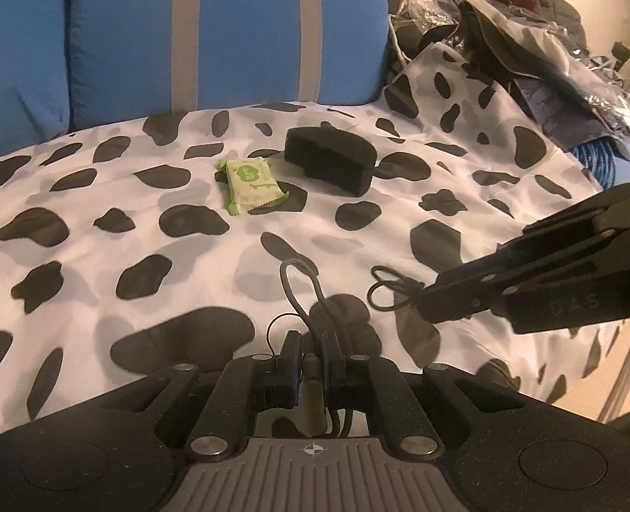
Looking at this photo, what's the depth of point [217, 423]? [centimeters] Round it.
7 centimeters
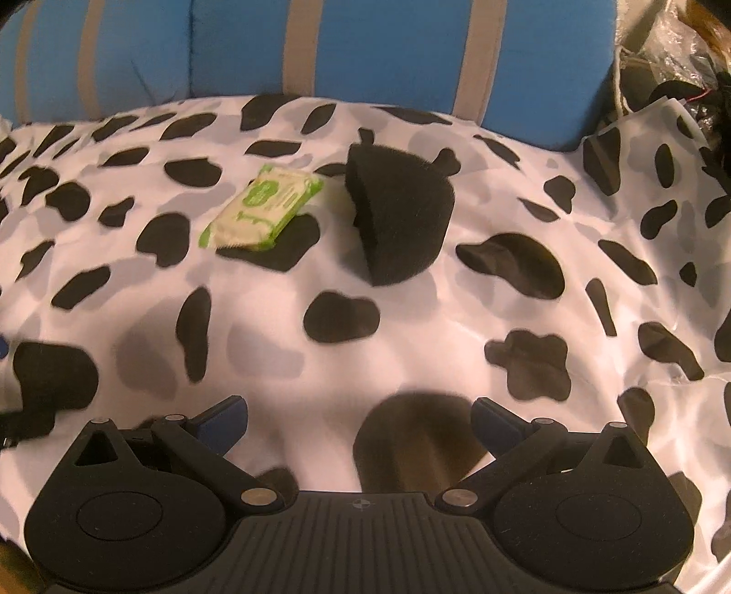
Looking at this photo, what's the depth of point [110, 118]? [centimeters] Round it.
39 centimeters
